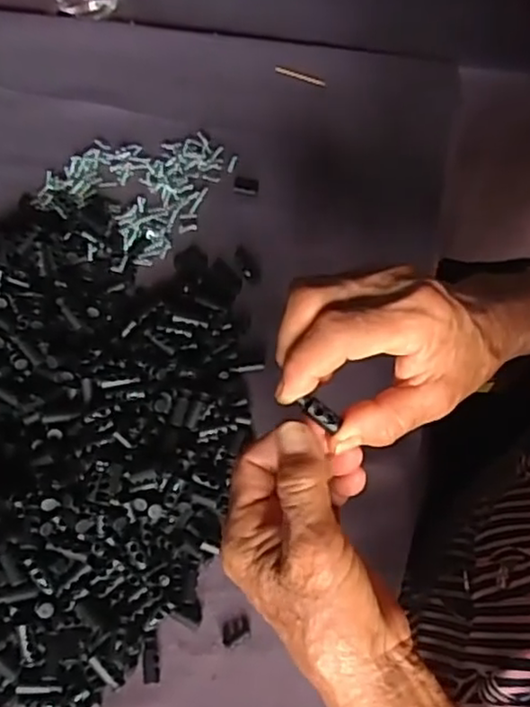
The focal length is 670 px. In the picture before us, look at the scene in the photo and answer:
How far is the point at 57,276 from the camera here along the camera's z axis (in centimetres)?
47.7

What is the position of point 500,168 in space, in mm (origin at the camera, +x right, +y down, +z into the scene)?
(233, -182, 675)

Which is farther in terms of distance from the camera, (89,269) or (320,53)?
(320,53)

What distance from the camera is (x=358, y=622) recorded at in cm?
26.0

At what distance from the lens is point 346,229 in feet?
1.72

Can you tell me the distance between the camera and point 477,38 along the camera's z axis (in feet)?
2.01

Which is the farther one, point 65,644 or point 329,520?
point 65,644

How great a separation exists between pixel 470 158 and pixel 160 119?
300mm

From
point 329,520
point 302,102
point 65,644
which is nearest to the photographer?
point 329,520

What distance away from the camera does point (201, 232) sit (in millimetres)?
512

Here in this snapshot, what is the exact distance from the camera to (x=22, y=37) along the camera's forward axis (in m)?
0.62

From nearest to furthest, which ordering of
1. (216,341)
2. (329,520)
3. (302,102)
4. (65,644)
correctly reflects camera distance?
(329,520) → (65,644) → (216,341) → (302,102)

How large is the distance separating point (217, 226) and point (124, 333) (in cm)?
11.8

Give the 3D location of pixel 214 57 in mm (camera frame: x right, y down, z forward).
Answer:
(-45, -261, 605)

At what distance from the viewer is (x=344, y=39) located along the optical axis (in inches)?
24.63

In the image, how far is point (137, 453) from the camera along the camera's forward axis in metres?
0.40

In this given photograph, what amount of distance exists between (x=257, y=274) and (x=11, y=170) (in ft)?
0.75

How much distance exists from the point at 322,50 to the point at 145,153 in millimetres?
188

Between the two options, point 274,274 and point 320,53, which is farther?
point 320,53

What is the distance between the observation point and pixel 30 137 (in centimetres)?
56.4

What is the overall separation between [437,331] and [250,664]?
21.6 centimetres

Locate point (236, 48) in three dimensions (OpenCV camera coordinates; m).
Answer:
(-0.025, -0.269, 0.608)

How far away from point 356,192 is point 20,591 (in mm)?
376
